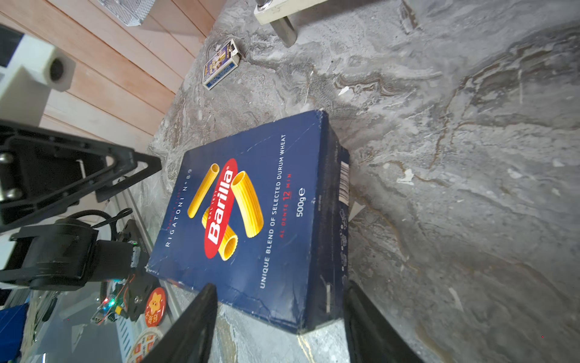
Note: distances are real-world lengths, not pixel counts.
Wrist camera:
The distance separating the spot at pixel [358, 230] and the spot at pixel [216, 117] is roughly 0.31 m.
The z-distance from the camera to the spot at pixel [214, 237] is 0.18 m.
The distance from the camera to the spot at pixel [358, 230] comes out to 0.18 m.
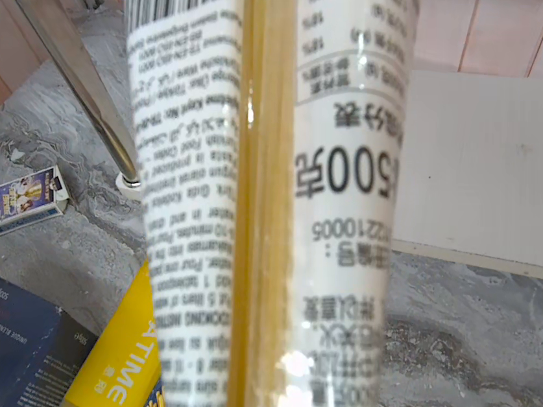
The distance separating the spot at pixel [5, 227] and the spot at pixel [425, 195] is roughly 0.46 m.
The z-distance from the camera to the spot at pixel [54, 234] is 0.50 m.
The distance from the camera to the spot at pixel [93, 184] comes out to 0.53 m.
